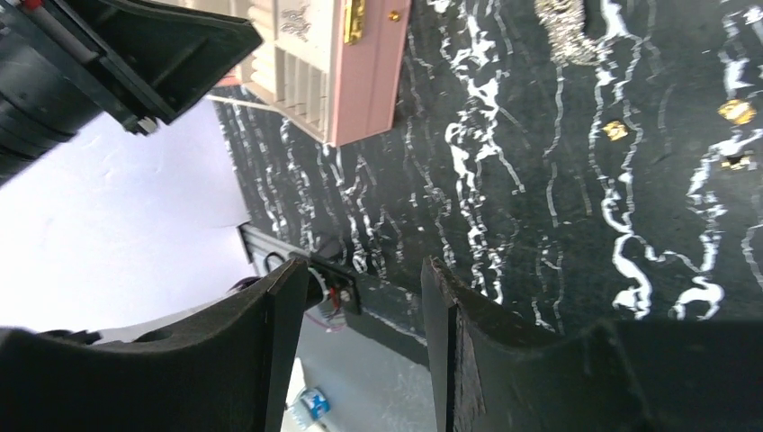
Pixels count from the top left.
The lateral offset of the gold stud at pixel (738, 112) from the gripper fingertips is 8.1 in to the right.
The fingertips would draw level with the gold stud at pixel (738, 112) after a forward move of 3.8 in.
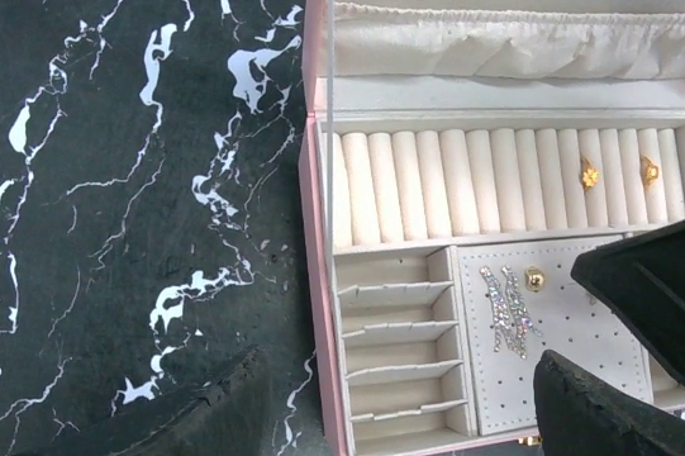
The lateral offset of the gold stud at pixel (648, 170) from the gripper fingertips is 5.6 in to the right.
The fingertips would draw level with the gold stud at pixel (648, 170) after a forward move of 7.0 in.
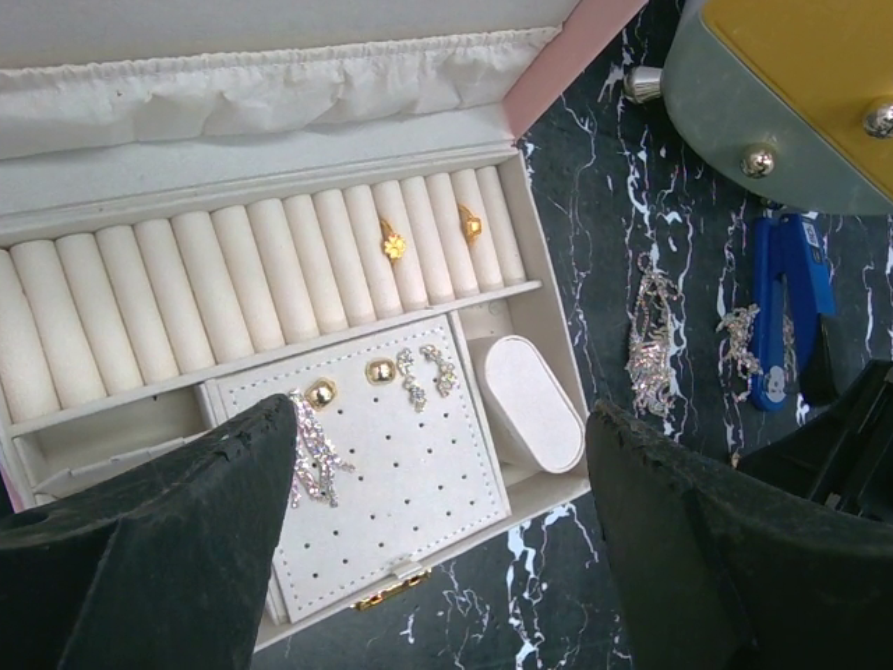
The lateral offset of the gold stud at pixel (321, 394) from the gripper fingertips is 1.9 in to the left.
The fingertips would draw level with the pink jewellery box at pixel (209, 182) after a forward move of 4.2 in.
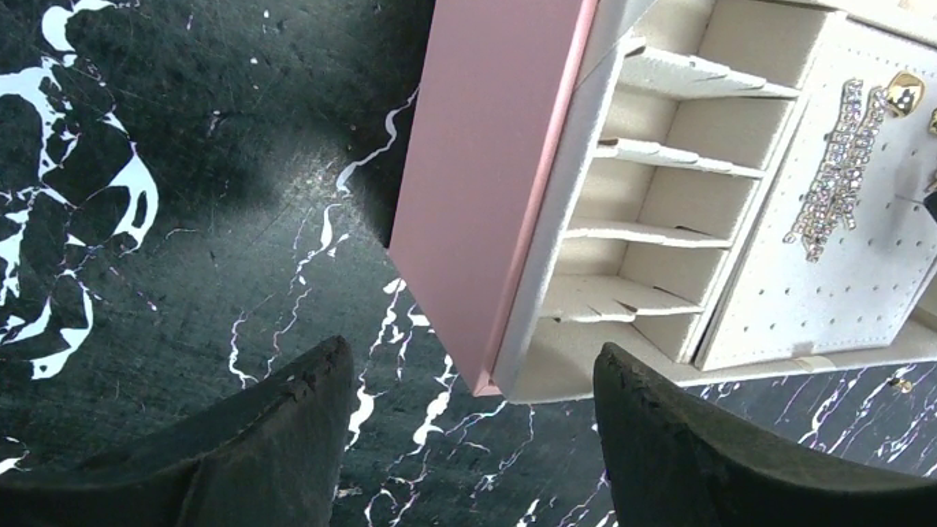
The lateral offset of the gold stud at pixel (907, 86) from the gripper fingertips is 4.5 in to the right.
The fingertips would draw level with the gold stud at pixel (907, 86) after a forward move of 2.2 in.
